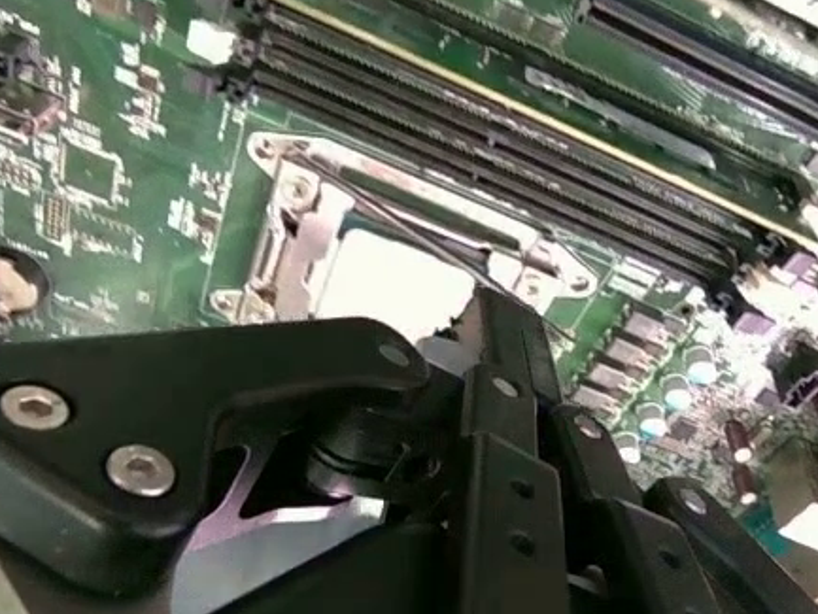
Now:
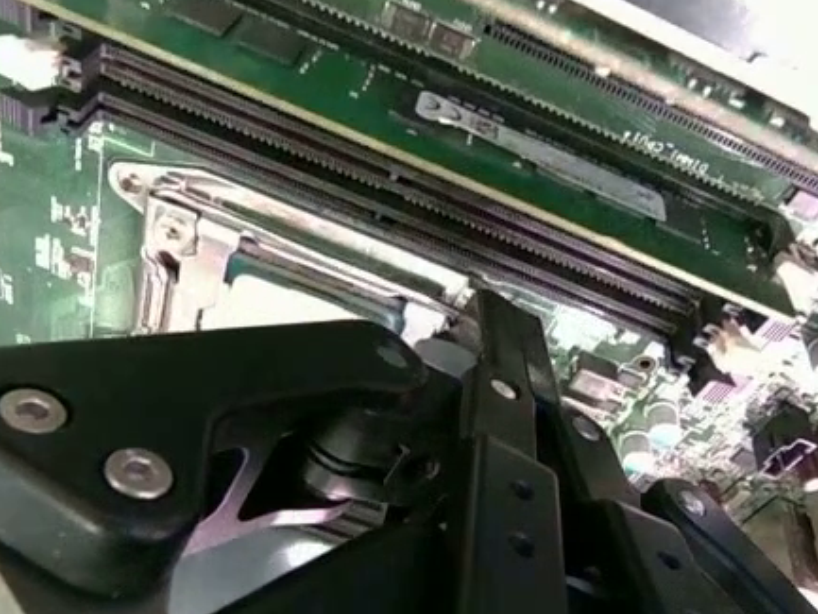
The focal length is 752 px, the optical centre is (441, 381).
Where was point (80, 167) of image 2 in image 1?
[222, 137]
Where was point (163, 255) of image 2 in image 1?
[284, 214]
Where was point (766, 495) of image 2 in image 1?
[785, 435]
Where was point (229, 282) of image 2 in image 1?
[341, 237]
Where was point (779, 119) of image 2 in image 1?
out of view
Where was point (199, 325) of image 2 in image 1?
[308, 276]
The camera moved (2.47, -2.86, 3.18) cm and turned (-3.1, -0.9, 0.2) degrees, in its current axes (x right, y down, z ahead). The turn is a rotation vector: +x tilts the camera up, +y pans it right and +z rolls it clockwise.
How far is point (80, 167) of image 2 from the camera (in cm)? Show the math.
Same point in image 1: (222, 137)
Lens distortion: small
With the camera's turn undone = (222, 137) rotated by (3.1, 0.9, -0.2) degrees = (230, 93)
Disparity in x = 230 - 80 = 150 px
Pixels from centre = 230 - 441 = -211 px
Depth = (focal length * move right - pixels from centre * move ahead) / disparity = (752 * 2.47 - (-211) * 3.18) / 150 = (1857.44 - (-670.98)) / 150 = 2528.42 / 150 = 16.9 cm
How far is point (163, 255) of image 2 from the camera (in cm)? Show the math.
Same point in image 1: (284, 214)
Lens distortion: small
With the camera's turn undone = (284, 214) rotated by (3.1, 0.9, -0.2) degrees = (294, 172)
Disparity in x = 294 - 163 = 131 px
Pixels from centre = 294 - 441 = -147 px
Depth = (focal length * move right - pixels from centre * move ahead) / disparity = (752 * 2.47 - (-147) * 3.18) / 131 = (1857.44 - (-467.46)) / 131 = 2324.9 / 131 = 17.7 cm
